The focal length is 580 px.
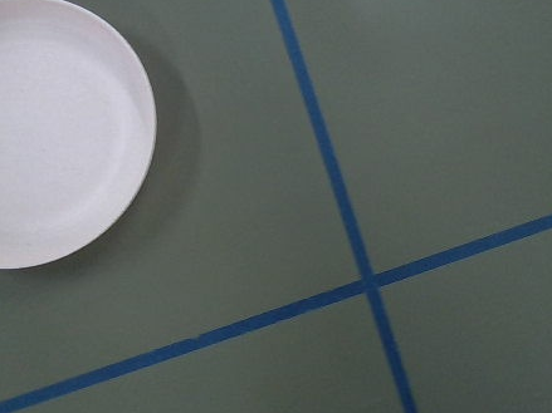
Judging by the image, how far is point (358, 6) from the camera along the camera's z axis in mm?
458

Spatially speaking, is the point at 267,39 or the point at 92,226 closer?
the point at 92,226

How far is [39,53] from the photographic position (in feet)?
1.466

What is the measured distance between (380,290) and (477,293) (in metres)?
0.073

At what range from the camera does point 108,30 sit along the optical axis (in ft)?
1.413

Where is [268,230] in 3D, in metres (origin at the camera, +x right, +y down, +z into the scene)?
(-0.006, 0.018, 0.441)

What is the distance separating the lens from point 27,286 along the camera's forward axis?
17.13 inches

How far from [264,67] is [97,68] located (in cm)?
12.7

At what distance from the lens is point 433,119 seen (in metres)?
0.450

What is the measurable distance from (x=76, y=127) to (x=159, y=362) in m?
0.187

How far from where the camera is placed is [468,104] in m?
0.452

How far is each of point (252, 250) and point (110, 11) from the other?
217 mm

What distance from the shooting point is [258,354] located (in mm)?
432

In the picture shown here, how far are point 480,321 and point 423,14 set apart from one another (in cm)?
24.2

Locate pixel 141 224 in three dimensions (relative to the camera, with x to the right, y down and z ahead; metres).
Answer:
(-0.101, 0.013, 0.439)

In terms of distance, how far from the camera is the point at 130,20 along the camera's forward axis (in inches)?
17.92

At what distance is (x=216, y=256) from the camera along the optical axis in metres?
0.438

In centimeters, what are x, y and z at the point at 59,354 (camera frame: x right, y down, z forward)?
(-15.9, 10.9, 43.1)

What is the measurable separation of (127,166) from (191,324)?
127 mm
